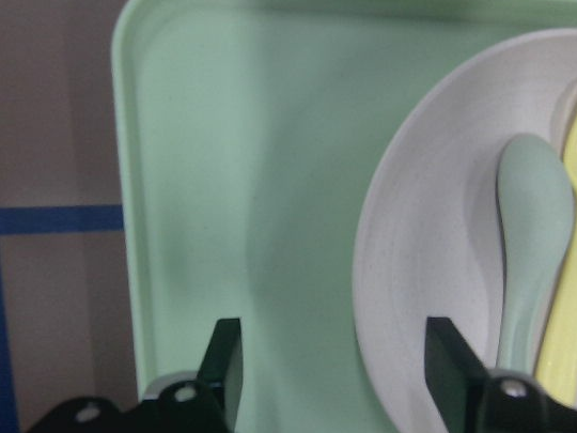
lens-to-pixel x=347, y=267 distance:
8in
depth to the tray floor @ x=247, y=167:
8in
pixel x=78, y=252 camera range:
7in
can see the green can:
0
